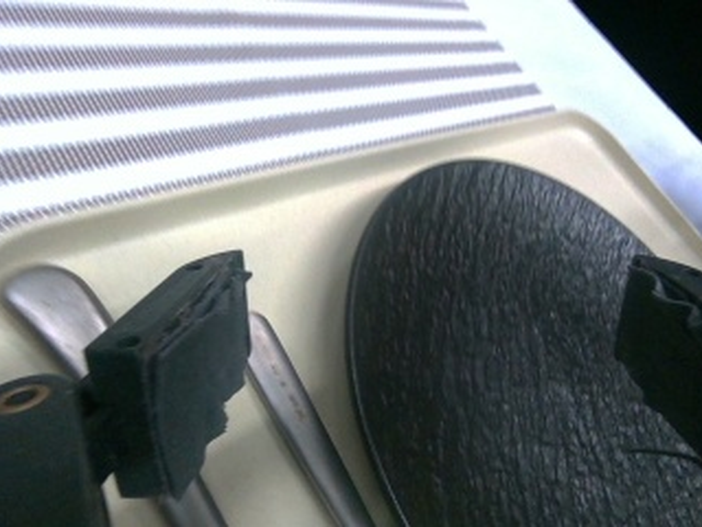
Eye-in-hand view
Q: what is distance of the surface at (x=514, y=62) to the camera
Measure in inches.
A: I'd estimate 14.0 in.
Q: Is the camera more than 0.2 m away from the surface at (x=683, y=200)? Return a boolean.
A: true
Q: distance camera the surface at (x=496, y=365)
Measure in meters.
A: Depth: 0.178 m.
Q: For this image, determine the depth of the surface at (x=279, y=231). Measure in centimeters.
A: Looks like 17.7 cm.
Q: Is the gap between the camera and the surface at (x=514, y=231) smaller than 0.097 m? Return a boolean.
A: false
